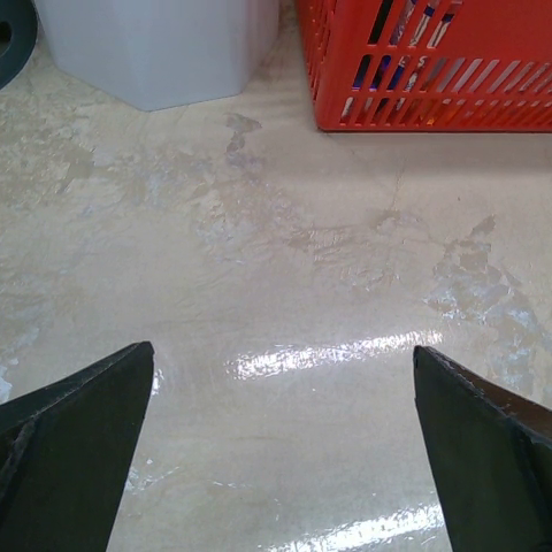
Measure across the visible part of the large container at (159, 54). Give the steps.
Physical span ≈ 17.9 cm
Edge pixels: (53, 55), (263, 55)
Span in pixels = 263 − 53 = 210 px
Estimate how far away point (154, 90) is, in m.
0.37
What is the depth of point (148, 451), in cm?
30.8
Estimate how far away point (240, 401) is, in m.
0.33
